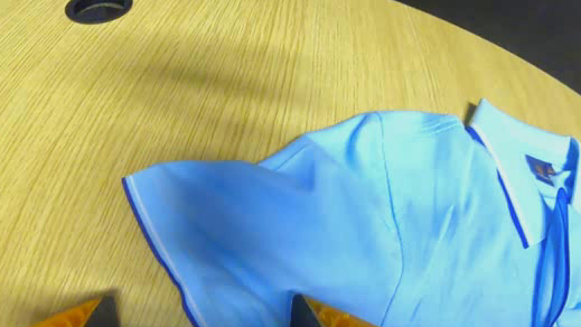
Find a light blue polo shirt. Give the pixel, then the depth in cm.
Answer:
(419,231), 18.5 cm

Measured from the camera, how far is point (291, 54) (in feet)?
0.81

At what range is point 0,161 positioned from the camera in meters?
0.15

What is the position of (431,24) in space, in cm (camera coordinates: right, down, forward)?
(14.8, -15.2, 31.5)

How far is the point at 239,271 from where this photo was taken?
15.2cm

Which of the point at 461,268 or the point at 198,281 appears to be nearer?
the point at 198,281

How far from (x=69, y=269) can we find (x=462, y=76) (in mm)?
334

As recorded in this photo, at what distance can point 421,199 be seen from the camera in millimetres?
196

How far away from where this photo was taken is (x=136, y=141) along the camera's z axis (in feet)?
0.59

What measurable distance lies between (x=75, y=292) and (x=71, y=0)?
25.4 cm

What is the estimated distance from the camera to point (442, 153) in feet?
0.70

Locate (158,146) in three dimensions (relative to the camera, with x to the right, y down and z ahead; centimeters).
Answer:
(-7.0, -1.1, 18.1)

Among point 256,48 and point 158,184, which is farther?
point 256,48

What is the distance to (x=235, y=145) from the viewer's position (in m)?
0.19

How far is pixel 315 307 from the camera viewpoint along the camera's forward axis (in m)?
0.14

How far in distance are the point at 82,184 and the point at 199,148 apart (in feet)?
0.22

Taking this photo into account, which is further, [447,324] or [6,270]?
[447,324]

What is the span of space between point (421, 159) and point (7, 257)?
0.765 ft
